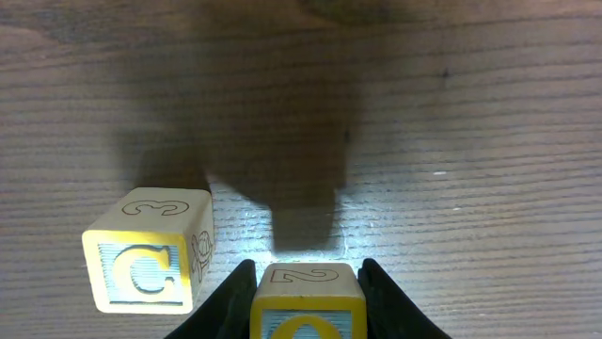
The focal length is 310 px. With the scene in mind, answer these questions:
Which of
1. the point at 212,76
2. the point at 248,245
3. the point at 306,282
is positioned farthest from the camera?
the point at 248,245

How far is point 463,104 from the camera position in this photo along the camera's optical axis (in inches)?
4.20

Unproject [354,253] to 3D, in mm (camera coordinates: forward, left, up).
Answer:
(126, -21, -34)

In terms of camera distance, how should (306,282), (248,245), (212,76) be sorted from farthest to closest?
(248,245) > (212,76) > (306,282)

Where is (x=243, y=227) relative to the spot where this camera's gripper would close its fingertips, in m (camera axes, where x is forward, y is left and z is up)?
(0.025, 0.023, 0.011)

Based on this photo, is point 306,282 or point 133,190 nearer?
point 306,282

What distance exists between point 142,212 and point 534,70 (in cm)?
13.8

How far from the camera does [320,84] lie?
10.3 centimetres

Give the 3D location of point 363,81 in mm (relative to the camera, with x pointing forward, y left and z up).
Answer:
(103, -20, 30)

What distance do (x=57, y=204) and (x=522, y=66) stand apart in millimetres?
175

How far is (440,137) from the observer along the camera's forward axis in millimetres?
111

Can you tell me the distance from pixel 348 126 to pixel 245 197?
0.047 meters

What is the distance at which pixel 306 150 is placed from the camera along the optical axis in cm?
11.1

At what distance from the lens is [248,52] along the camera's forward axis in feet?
0.325

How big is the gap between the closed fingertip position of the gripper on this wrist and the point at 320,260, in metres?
0.032

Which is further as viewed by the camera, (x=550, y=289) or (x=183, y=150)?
(x=550, y=289)

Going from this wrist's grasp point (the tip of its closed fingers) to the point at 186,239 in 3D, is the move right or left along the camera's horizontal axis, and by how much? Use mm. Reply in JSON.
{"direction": "left", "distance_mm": 33}

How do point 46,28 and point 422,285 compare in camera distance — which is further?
point 422,285

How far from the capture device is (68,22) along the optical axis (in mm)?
94

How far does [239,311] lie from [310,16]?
8.8cm

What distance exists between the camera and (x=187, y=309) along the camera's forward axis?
0.312 ft

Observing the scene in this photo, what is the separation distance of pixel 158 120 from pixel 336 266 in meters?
0.077

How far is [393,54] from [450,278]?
9.7 centimetres

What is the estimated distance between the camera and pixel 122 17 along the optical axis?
3.72 inches

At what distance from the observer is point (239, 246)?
123 millimetres

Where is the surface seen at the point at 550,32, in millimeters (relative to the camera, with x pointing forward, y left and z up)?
(100, -82, 45)

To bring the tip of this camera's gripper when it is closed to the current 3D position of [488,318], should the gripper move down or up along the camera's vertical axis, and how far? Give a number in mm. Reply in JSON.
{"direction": "down", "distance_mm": 35}
